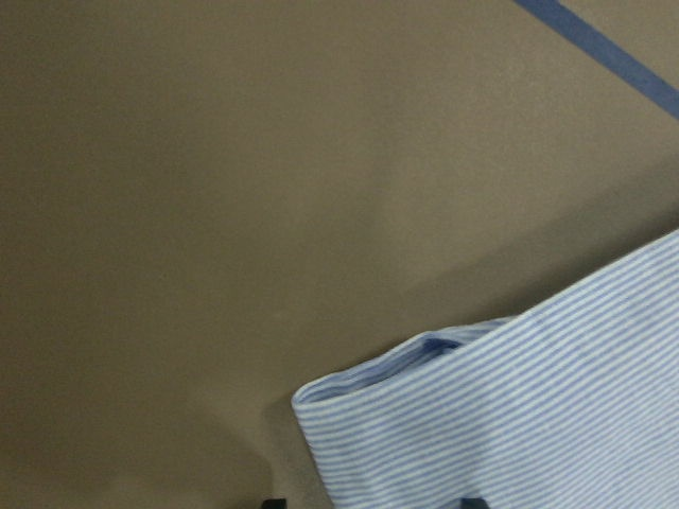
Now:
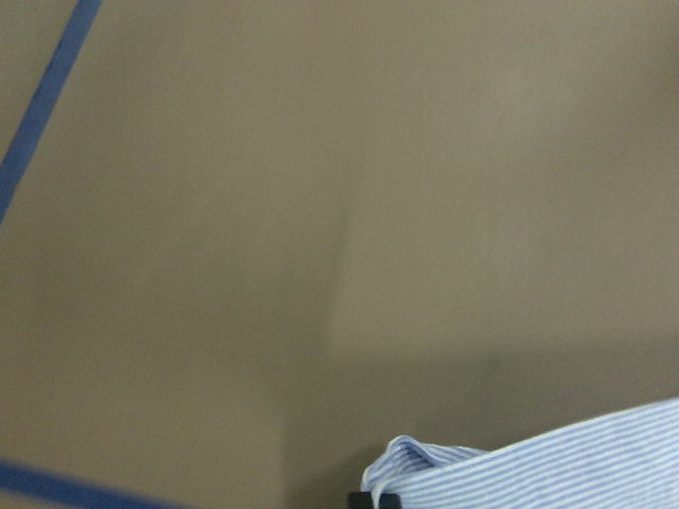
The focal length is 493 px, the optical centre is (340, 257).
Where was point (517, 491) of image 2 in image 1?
moved
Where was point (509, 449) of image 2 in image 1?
moved
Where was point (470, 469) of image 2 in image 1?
moved
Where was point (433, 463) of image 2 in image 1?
moved
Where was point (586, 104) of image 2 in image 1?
out of view
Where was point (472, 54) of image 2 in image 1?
out of view
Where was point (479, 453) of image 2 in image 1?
moved
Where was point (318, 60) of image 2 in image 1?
out of view
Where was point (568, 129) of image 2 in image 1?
out of view
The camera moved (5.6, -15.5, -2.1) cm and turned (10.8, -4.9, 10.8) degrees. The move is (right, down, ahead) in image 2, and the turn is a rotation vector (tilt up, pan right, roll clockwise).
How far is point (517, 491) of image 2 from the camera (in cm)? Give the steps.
In image 1: it moved, so can't triangulate
Depth by eye ≈ 18.2 cm
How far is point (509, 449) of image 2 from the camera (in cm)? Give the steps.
In image 1: it moved, so can't triangulate
Depth by eye ≈ 17.9 cm
